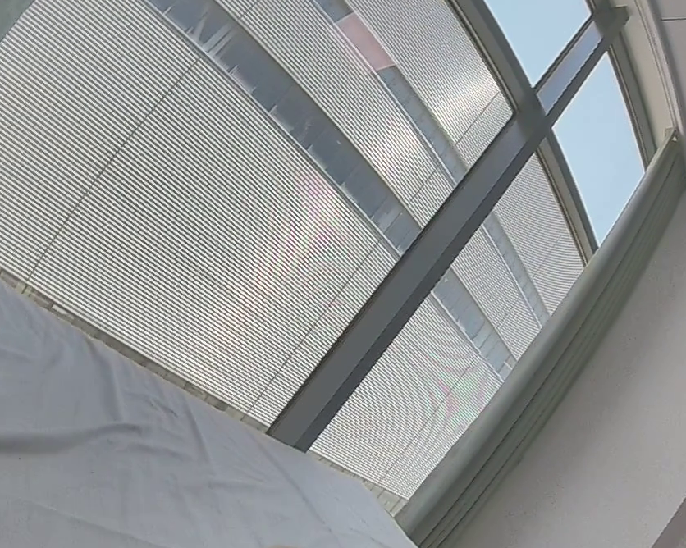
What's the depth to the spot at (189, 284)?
Roughly 120 centimeters
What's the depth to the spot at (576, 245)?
Roughly 210 centimeters
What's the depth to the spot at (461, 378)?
Roughly 178 centimeters
